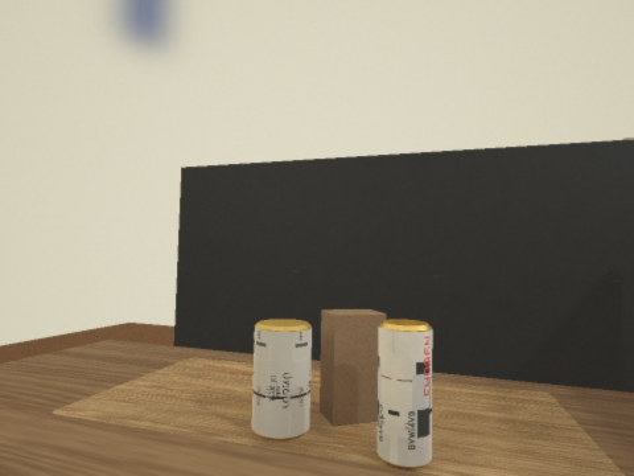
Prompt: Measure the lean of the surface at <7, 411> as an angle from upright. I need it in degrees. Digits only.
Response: 90

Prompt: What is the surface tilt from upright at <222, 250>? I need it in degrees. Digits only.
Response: 0

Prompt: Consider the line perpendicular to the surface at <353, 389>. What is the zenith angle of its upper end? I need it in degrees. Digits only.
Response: 90

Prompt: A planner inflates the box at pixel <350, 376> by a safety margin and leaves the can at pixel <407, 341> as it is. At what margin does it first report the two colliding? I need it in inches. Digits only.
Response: 2.5

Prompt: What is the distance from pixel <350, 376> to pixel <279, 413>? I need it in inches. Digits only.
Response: 3.9

